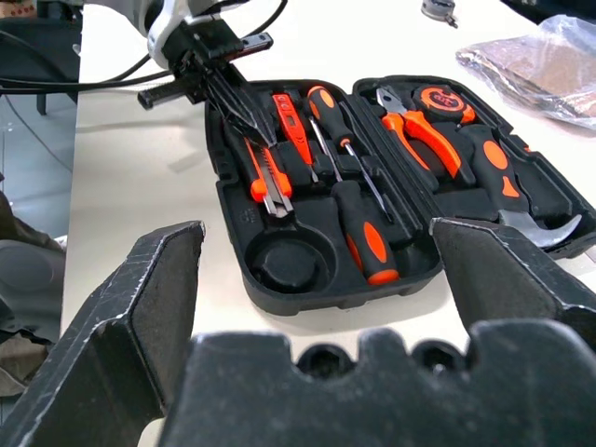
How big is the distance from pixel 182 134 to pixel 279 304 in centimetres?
19.2

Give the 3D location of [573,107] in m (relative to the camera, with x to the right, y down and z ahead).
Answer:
(0.303, -0.123, 0.400)

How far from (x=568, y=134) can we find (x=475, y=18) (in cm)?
34.7

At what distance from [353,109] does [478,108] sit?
13.3cm

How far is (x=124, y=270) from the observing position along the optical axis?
6.5 centimetres

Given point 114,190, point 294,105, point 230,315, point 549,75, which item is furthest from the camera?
point 549,75

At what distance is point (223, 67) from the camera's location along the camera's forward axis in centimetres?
27.3

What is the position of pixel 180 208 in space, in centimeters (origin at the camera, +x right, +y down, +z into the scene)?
(-8.4, -0.9, 26.9)

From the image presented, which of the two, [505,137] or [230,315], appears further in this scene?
[505,137]

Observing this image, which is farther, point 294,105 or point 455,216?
point 294,105

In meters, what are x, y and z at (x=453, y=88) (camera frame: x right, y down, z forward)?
(0.169, -0.142, 0.393)

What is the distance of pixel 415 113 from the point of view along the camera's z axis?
33.6 cm

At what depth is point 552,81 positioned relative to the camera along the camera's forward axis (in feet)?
1.399

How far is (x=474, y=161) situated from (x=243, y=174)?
0.192 metres

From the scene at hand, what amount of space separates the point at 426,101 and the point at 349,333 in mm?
253

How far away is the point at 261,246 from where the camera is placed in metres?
0.237

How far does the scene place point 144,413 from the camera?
0.064 m

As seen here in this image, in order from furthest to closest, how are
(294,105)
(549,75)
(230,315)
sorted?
(549,75) → (294,105) → (230,315)

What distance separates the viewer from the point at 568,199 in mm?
292

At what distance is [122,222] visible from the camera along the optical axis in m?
0.254

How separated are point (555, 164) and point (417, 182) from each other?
0.616ft

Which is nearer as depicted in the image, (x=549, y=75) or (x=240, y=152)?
(x=240, y=152)

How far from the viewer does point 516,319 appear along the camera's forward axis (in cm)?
6.8
